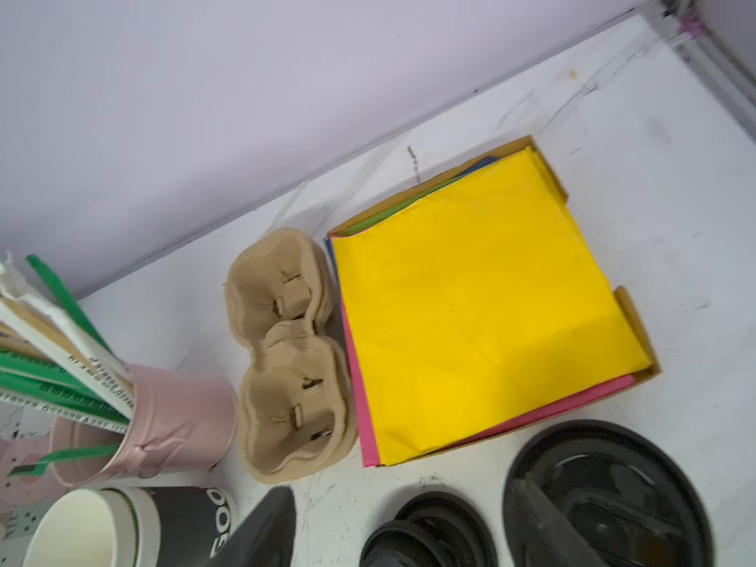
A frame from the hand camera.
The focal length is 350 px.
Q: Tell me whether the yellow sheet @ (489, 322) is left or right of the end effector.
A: Right.
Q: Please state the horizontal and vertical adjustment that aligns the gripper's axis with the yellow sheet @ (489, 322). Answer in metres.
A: Right by 0.069 m; down by 0.046 m.
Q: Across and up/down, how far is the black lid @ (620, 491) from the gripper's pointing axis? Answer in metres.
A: Right by 0.100 m; down by 0.055 m.
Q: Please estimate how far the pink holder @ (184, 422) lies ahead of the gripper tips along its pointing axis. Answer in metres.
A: Approximately 0.173 m.
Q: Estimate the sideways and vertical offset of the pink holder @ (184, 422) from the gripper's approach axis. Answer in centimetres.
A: Left by 19.4 cm; down by 14.1 cm.
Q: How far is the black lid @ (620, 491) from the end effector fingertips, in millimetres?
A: Approximately 123 mm.
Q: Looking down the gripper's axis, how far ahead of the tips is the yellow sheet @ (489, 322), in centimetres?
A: Approximately 17.6 cm.
